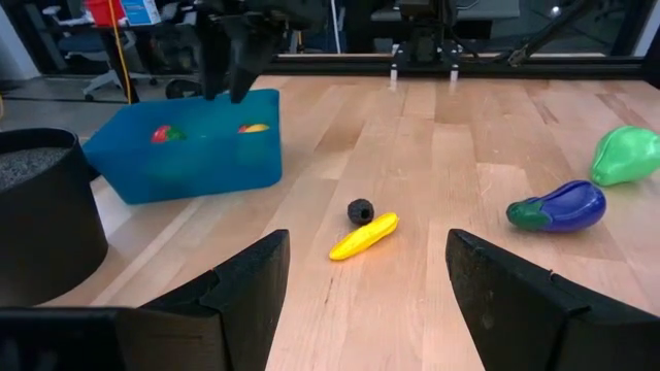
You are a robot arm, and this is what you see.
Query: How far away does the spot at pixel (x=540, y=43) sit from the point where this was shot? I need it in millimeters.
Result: 535 mm.
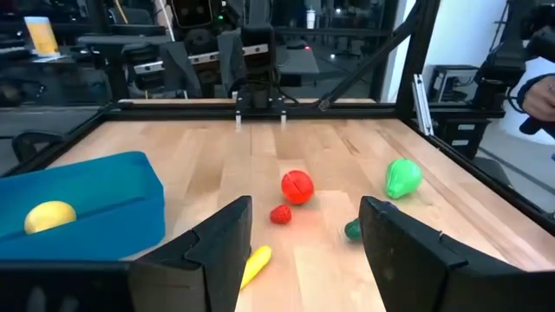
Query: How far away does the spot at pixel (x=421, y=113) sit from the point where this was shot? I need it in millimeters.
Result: 635 mm.
